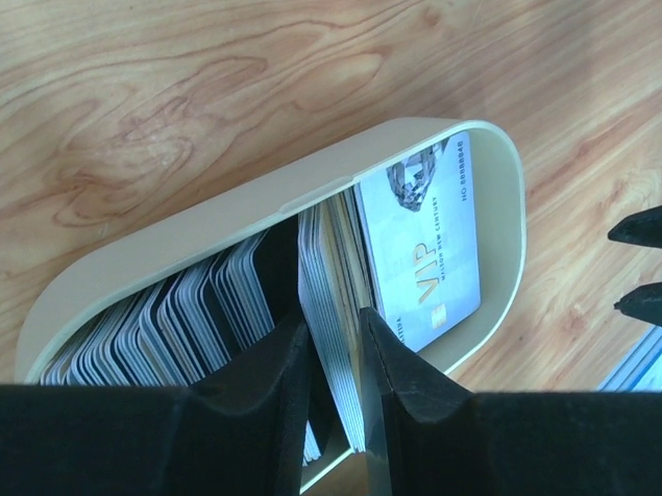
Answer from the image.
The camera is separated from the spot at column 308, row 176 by 5.8 inches.
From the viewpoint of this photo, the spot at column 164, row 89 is 5.4 inches away.
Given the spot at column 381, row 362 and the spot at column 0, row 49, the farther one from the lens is the spot at column 0, row 49.
